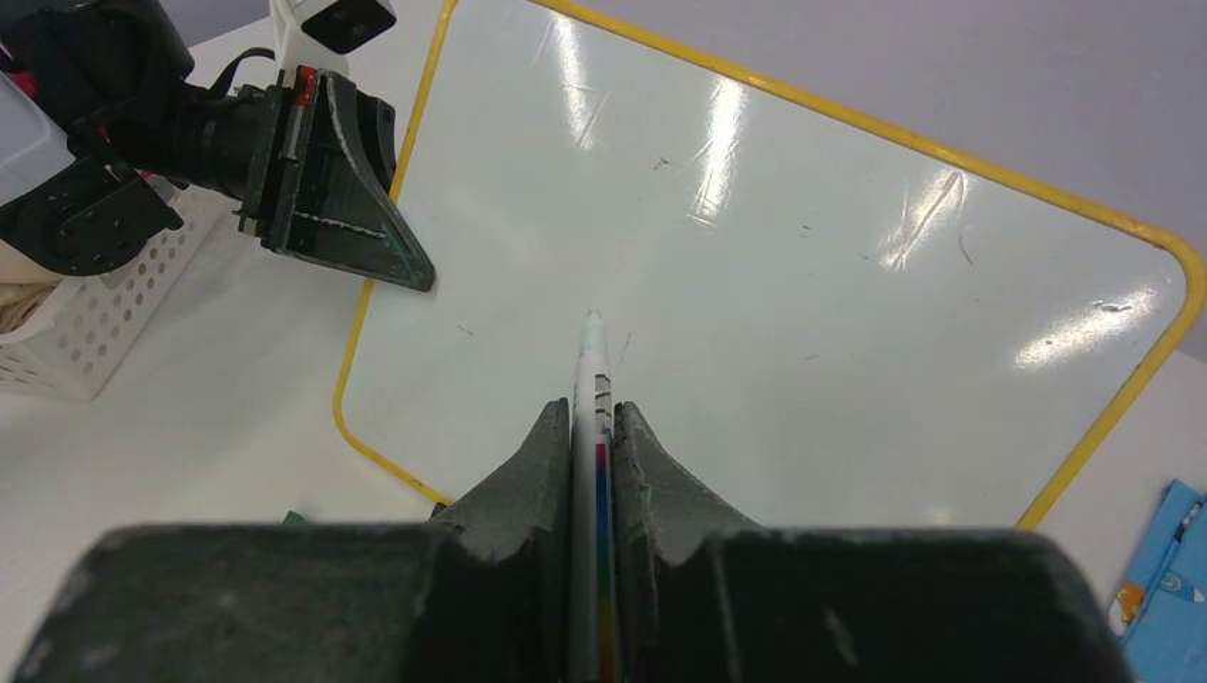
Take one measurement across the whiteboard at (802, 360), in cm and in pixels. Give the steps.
True span: about 34.0 cm
Endpoints: (402, 209), (1078, 465)
Apparent span = sqrt((1078 - 402)^2 + (465 - 209)^2) = 723 px
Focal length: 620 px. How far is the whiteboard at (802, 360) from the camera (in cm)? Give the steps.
Distance = focal length * true span / apparent span = 620 * 34.0 / 723 = 29.2 cm
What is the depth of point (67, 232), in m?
0.315
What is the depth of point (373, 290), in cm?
35.6
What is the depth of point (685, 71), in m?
0.280
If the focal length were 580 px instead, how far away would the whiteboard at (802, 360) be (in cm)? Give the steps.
Distance = focal length * true span / apparent span = 580 * 34.0 / 723 = 27.3 cm
